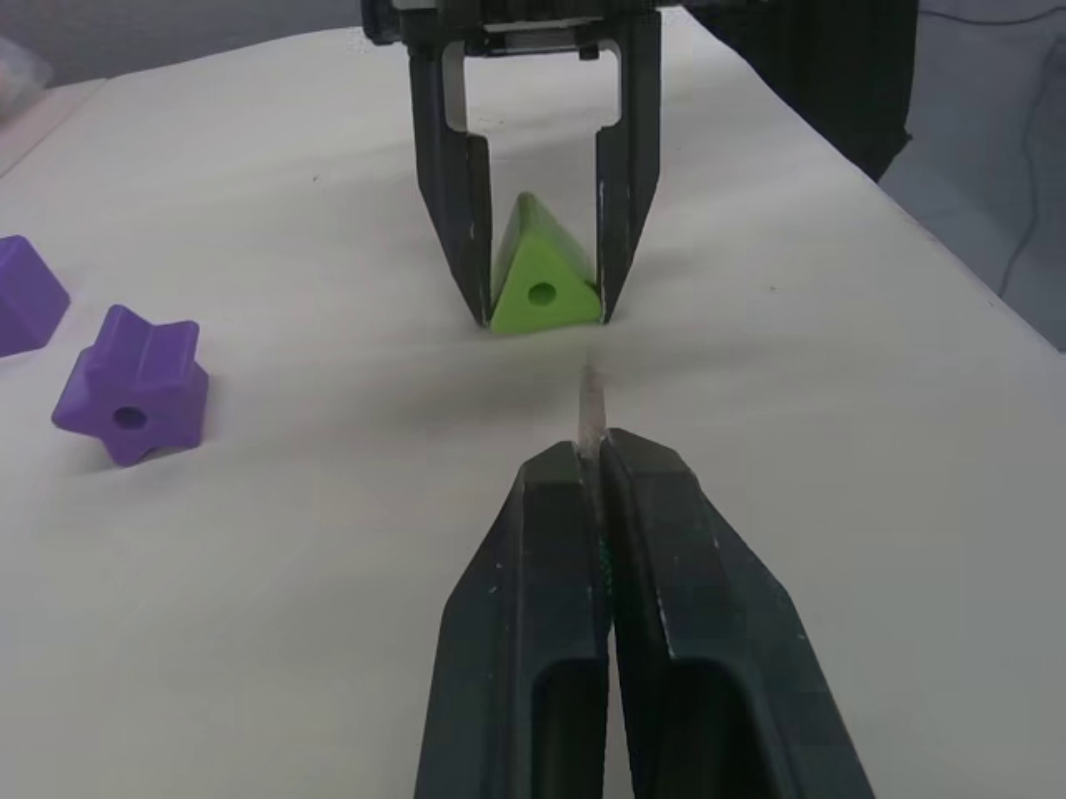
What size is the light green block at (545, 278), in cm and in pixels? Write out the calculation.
Actual size ≈ 3.5 cm
Opposite edges: (545, 207), (545, 328)
Apparent size = 328 − 207 = 121 px
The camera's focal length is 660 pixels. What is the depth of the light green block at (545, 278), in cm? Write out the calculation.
Depth = focal length × actual size ÷ apparent size = 660 × 3.5 ÷ 121 = 19.1 cm
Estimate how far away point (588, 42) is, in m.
0.16
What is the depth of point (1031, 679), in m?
0.10
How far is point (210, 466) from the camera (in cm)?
16.7
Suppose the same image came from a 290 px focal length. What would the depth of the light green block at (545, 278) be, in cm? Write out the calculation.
Depth = focal length × actual size ÷ apparent size = 290 × 3.5 ÷ 121 = 8.4 cm
